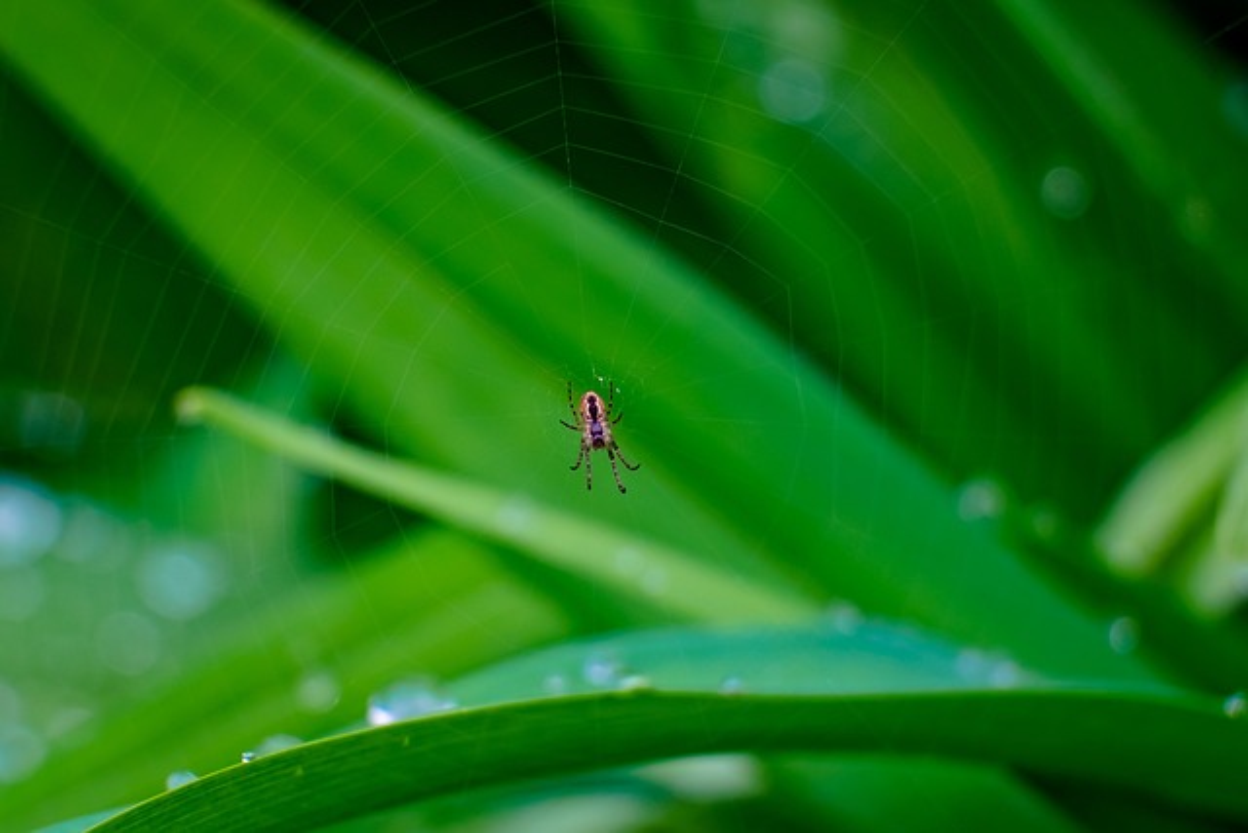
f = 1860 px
How far away does the water droplet @ <408, 701> sit from the point where this was shot?
A. 643 millimeters
B. 359 millimeters
C. 200 millimeters
C. 200 millimeters
depth of the blade of grass @ <511, 517>
A. 125 millimeters
B. 71 millimeters
C. 221 millimeters
D. 40 millimeters
C. 221 millimeters
